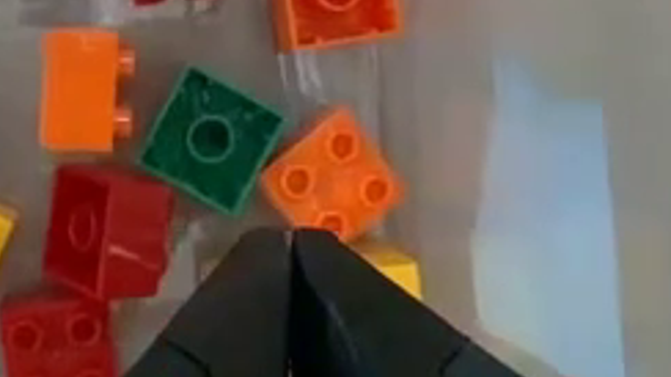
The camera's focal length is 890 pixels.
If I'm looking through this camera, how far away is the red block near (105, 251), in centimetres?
24.6 cm

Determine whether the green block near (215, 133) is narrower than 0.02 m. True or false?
false

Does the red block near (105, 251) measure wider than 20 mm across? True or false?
true

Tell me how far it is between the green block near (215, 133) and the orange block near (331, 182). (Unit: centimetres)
3.5 cm

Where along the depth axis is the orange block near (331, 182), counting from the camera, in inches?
9.9 in

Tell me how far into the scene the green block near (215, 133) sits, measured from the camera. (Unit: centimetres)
25.3 cm

